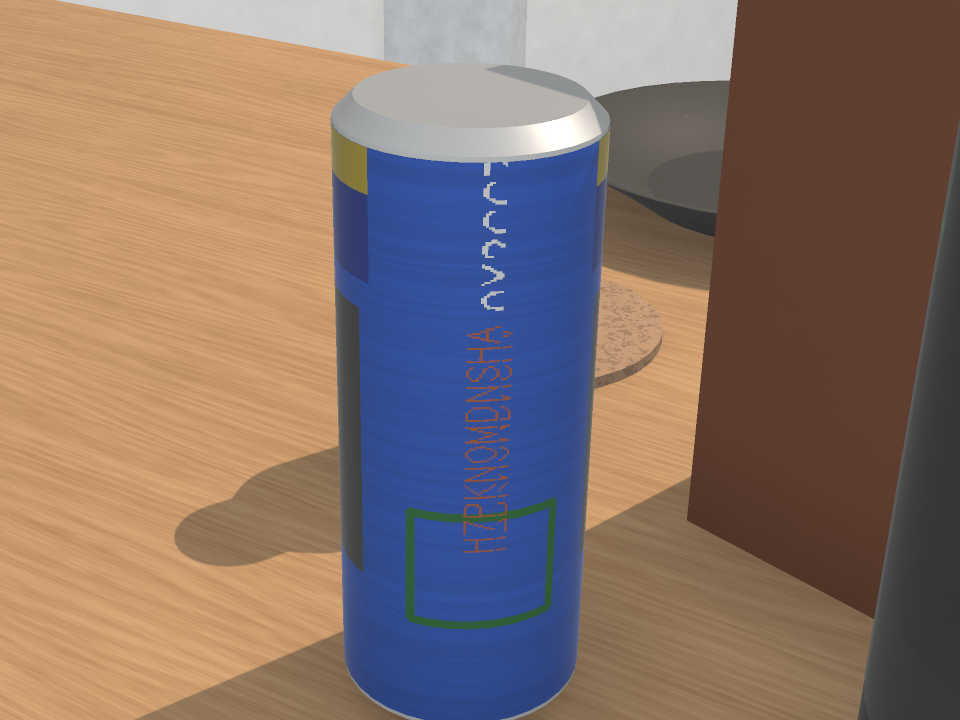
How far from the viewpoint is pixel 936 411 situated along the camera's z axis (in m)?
0.22

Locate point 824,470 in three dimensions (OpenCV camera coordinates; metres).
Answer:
(0.083, 0.027, 0.350)

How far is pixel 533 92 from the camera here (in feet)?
0.90

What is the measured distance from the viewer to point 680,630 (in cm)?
34.6

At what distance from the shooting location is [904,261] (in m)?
0.32

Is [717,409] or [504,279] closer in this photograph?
[504,279]

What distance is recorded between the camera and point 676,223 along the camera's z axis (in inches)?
23.23

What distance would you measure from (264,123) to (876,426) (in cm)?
44.2

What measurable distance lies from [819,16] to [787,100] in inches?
0.82

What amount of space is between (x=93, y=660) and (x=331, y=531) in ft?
0.24

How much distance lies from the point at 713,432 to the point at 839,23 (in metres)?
0.11

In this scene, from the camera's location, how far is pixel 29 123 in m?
0.70

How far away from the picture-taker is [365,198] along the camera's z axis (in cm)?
26.3

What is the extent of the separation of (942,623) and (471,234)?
10.3 centimetres

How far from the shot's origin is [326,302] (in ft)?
1.69

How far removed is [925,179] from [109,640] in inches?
8.30

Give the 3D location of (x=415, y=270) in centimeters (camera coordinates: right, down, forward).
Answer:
(-1.2, -1.6, 26.3)

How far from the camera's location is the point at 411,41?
117.41 inches

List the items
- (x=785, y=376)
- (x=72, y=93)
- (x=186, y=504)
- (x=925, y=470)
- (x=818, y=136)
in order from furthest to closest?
1. (x=72, y=93)
2. (x=186, y=504)
3. (x=785, y=376)
4. (x=818, y=136)
5. (x=925, y=470)

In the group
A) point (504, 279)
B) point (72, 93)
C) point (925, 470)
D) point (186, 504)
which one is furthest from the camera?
point (72, 93)

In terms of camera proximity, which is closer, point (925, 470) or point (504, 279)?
point (925, 470)

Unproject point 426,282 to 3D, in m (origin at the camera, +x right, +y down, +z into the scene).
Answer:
(-0.010, -0.014, 0.263)
